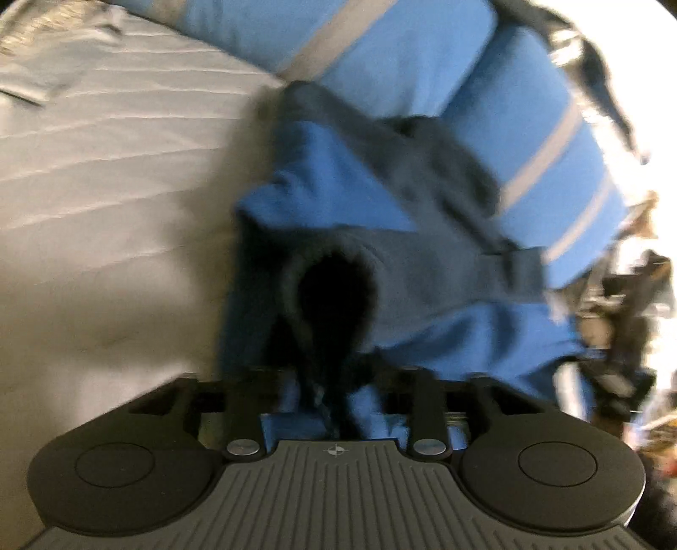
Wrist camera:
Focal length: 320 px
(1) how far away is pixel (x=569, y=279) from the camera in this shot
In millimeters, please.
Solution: 613 mm
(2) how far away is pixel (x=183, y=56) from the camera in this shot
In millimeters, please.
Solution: 233 mm
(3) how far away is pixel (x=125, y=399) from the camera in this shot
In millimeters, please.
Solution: 106 mm
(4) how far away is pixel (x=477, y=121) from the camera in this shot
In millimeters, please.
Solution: 369 mm
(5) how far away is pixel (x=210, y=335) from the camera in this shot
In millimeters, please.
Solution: 149 mm
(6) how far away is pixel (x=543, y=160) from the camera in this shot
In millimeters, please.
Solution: 409 mm
